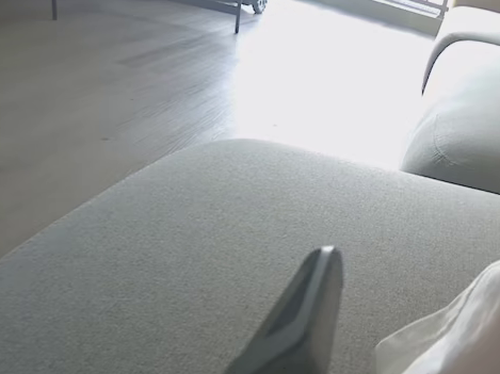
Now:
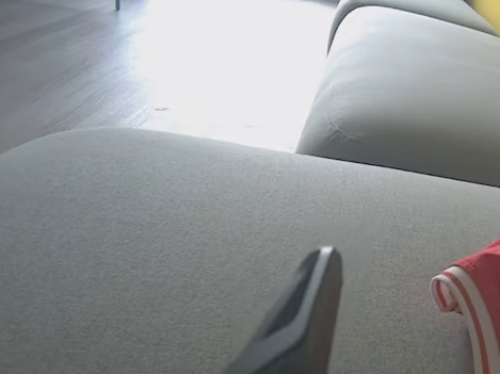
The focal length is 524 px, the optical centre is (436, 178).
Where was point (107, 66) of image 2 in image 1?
[226, 83]
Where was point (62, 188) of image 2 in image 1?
[227, 186]
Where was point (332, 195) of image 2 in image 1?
[448, 212]
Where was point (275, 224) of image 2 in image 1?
[402, 232]
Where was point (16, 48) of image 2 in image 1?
[151, 62]
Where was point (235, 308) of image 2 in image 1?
[375, 299]
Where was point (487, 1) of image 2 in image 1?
out of view
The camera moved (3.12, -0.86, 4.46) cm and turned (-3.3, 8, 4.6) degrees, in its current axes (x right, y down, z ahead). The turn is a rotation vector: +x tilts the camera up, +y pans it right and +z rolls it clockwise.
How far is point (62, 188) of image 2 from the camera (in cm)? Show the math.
In image 1: (227, 186)
Lens distortion: too large to triangulate
Depth ≈ 36.8 cm
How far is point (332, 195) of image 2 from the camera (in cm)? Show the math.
In image 1: (448, 212)
Lens distortion: small
Corrected for the turn = (448, 212) rotated by (3.3, -8, -4.6) degrees = (376, 184)
Shift in x = 376 - 332 = 44 px
Pixels from centre = 376 - 436 = -60 px
Depth = (focal length * move right - pixels from centre * move ahead) / shift = (524 * 3.12 - (-60) * 4.46) / 44 = (1634.88 - (-267.6)) / 44 = 1902.48 / 44 = 43.2 cm
